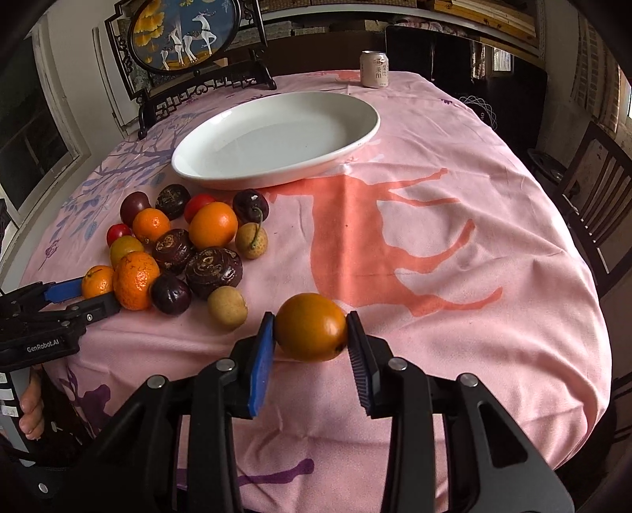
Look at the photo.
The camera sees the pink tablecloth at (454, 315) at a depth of 0.123 m.
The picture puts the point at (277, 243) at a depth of 0.182 m.
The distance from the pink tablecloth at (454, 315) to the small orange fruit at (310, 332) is 0.087 m.
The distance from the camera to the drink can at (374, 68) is 0.399 m.
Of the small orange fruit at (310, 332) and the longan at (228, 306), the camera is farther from the longan.
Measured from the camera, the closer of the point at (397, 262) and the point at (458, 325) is the point at (458, 325).
